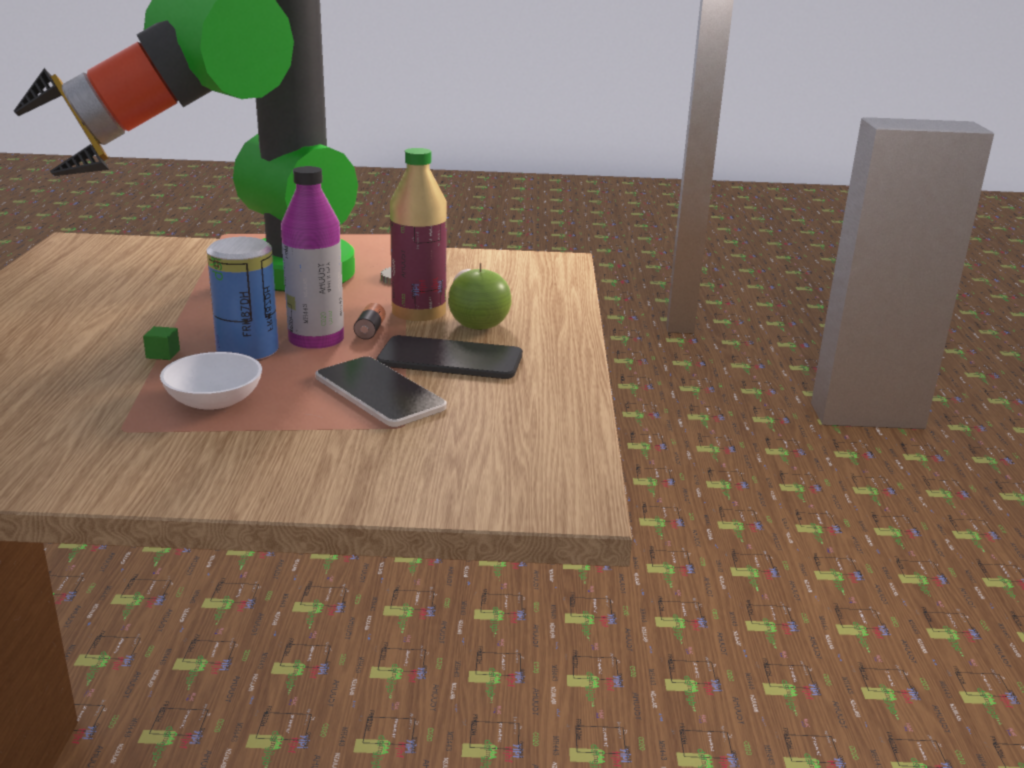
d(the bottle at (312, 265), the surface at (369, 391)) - 16.6 centimetres.
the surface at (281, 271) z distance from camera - 128.9 centimetres.
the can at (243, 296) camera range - 107.3 centimetres.
